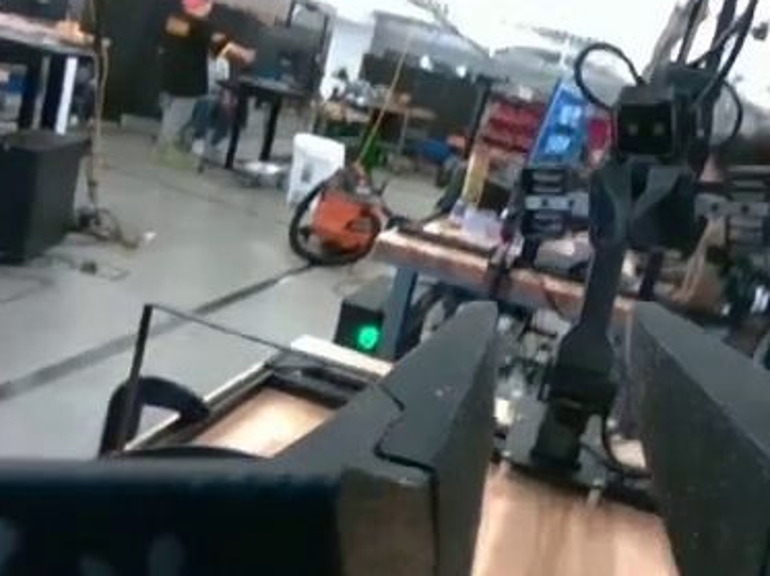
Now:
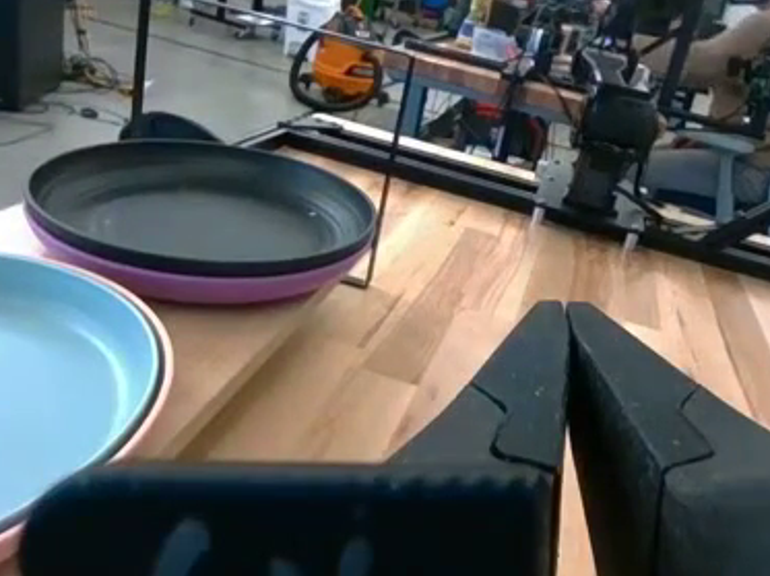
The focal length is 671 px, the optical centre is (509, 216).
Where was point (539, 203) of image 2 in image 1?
[506, 456]
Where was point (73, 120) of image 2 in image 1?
[72, 276]
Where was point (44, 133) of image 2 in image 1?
[42, 289]
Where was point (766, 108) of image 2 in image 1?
[742, 306]
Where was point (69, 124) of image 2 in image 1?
[67, 281]
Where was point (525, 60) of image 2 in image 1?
[512, 248]
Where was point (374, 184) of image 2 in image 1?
hidden
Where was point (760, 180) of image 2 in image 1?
hidden
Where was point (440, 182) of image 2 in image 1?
hidden
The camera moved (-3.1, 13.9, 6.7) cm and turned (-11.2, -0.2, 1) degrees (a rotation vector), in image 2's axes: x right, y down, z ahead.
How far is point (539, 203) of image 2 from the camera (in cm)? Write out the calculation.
In image 1: (506, 456)
Lens distortion: small
With the camera's turn undone = (506, 456) rotated by (11.2, 0.2, -1) degrees = (511, 316)
Disparity in y = 316 - 203 = 113 px
Pixels from centre = 316 - 216 = 100 px
Depth = (focal length * move down - pixels from centre * move ahead) / disparity = (671 * 13.9 - 100 * 6.7) / 113 = (9326.9 - 670) / 113 = 8656.9 / 113 = 76.6 cm
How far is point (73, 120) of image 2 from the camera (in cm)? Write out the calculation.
In image 1: (72, 276)
Lens distortion: small
With the camera's turn undone = (72, 276) rotated by (11.2, 0.2, -1) degrees = (75, 152)
Disparity in y = 152 - 120 = 32 px
Pixels from centre = 152 - 216 = -64 px
Depth = (focal length * move down - pixels from centre * move ahead) / disparity = (671 * 13.9 - (-64) * 6.7) / 32 = (9326.9 - (-428.8)) / 32 = 9755.7 / 32 = 304.9 cm
